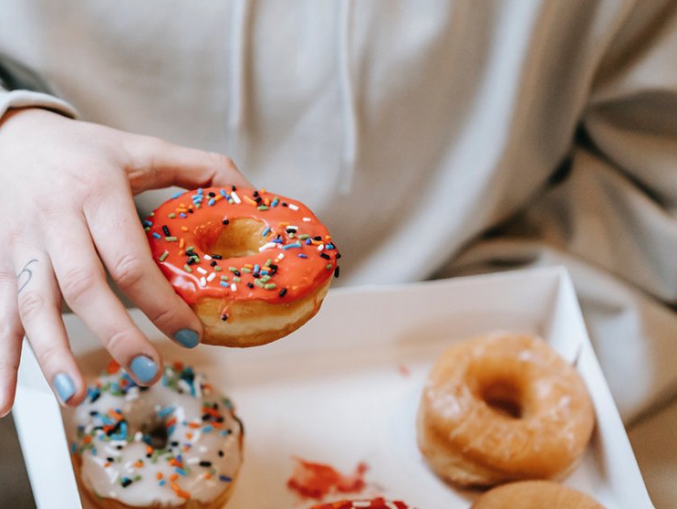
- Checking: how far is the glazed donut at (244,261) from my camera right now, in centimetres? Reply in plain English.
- The camera is separated from the glazed donut at (244,261) by 65.5 centimetres.
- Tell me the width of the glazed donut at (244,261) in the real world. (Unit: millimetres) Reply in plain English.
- To fit around the glazed donut at (244,261), the fingers should spread 89 millimetres.
